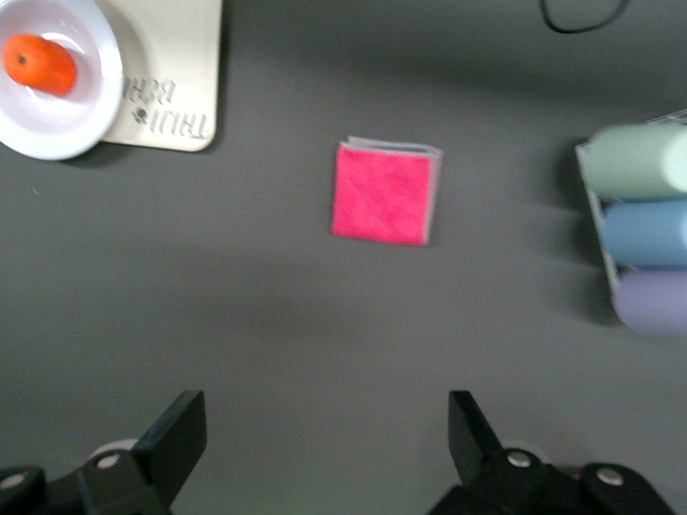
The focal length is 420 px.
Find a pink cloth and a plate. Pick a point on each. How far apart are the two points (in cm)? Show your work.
Pink cloth: pixel (385, 195), depth ≈ 51.1 cm
Plate: pixel (81, 115), depth ≈ 54.9 cm
Gap across the image ≈ 41.9 cm
Depth gap = 54.9 - 51.1 = 3.8 cm
Straight-line distance = √(gap across the image² + depth gap²) = √(41.9² + 3.8²) = 42.1 cm
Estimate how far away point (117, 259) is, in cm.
58.7
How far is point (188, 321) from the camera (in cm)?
59.3
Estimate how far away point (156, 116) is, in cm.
53.9
